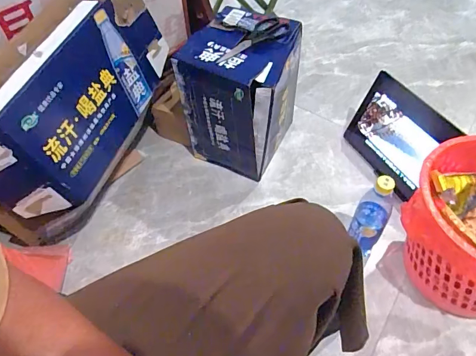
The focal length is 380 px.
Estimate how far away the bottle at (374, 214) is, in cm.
76.1
